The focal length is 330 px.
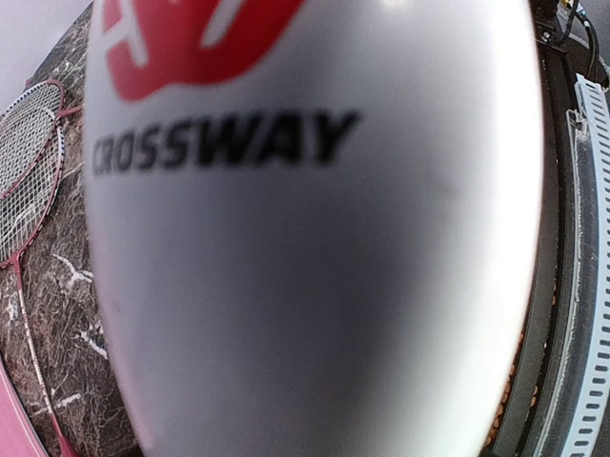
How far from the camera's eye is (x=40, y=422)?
0.724 feet

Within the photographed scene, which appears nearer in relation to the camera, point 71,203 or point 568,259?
point 568,259

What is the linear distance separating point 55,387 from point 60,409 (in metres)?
0.023

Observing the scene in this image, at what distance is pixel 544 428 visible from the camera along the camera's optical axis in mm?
168

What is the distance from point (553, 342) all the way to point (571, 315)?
0.089 feet

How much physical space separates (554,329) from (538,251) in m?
0.064

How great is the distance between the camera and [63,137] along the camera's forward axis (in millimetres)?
319

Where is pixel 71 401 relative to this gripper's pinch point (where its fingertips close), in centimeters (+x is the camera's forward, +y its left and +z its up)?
(13.3, 21.3, -10.6)

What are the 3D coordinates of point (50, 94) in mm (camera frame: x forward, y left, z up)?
(348, 351, 193)

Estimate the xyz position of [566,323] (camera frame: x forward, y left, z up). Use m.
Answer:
(0.190, -0.213, -0.074)

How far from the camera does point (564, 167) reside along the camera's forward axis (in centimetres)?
22.7

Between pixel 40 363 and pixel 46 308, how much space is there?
0.189 ft

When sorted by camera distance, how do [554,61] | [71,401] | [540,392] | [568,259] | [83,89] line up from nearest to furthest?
1. [540,392]
2. [568,259]
3. [71,401]
4. [554,61]
5. [83,89]

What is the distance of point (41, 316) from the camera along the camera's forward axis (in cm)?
25.5

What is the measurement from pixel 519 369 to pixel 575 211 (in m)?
0.144

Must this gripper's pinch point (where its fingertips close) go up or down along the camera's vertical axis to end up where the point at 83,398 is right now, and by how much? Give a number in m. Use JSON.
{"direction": "down", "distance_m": 0.099}

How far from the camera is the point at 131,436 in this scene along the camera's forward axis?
0.212m

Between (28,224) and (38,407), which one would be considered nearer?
(38,407)

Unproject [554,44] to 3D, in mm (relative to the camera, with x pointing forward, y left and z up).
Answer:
(265, -312, 225)

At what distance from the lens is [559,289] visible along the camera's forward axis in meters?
0.202

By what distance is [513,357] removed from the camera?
195 mm

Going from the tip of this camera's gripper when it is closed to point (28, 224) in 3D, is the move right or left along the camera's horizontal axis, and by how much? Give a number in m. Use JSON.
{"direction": "left", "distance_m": 0.313}

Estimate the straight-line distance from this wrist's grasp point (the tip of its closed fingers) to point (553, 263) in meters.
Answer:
0.238

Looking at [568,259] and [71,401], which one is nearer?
[568,259]

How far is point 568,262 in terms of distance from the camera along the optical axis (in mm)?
204

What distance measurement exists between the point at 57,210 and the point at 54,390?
18.8cm

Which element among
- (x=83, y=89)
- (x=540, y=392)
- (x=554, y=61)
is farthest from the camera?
(x=83, y=89)
